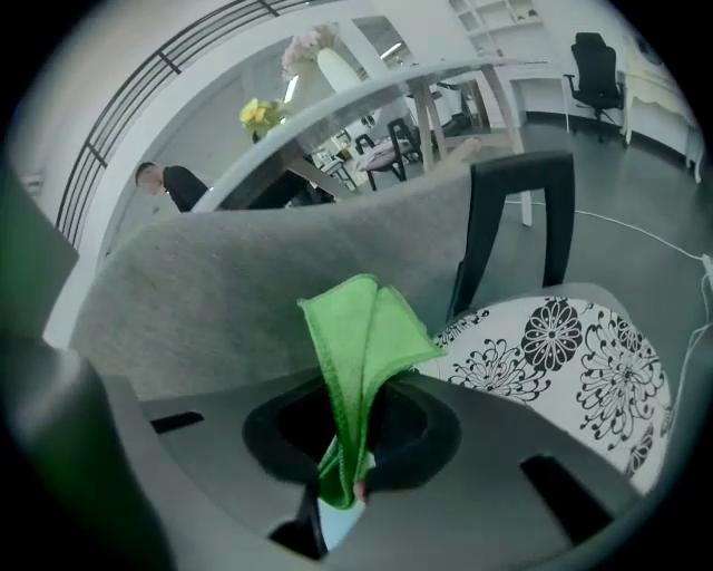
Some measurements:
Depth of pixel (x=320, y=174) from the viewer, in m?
0.372m.
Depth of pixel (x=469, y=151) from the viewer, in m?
0.513m.
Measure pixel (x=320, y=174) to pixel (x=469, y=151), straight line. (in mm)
645mm.
